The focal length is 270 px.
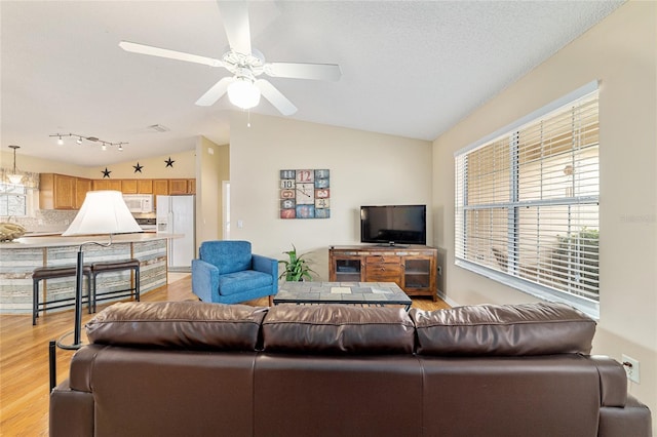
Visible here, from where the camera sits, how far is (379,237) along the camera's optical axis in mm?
4113

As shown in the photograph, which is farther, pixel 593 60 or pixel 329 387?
pixel 593 60

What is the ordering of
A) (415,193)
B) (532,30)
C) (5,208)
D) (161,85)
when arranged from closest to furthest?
(532,30) < (161,85) < (415,193) < (5,208)

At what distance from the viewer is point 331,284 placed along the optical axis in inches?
114

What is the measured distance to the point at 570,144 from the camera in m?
1.87

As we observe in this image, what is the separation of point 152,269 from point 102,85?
2670 millimetres

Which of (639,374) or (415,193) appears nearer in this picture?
(639,374)

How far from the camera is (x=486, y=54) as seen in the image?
6.73 feet

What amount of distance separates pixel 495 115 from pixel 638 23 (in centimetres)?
125

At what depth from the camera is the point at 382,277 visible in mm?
3805

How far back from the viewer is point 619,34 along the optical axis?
4.91 feet

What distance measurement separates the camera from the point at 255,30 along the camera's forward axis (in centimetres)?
223

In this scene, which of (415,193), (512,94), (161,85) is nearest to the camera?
(512,94)

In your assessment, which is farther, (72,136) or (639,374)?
(72,136)

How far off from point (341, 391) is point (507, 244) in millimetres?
2383

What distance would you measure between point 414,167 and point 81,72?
4.29m

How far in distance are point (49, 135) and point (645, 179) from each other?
23.2 ft

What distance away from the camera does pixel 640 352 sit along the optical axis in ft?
4.60

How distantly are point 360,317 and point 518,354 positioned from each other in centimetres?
51

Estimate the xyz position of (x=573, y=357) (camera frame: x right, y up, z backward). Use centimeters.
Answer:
(78, -44, -86)

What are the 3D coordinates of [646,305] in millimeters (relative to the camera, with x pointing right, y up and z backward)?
(1618, -442, -1374)

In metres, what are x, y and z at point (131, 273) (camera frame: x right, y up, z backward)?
(-2.86, -0.80, -3.92)

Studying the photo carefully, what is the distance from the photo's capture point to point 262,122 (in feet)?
14.5
